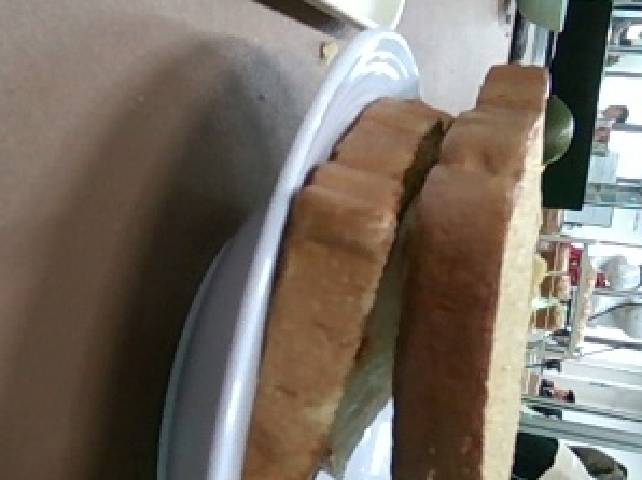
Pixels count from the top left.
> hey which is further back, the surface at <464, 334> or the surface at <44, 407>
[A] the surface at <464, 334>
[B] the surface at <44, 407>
[A] the surface at <464, 334>
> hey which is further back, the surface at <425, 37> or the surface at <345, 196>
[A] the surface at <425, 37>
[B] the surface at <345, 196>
[A] the surface at <425, 37>
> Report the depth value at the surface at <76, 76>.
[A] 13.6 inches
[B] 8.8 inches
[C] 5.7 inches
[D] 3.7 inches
[C] 5.7 inches
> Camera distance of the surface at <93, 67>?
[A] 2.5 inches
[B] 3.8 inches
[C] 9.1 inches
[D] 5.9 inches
[D] 5.9 inches
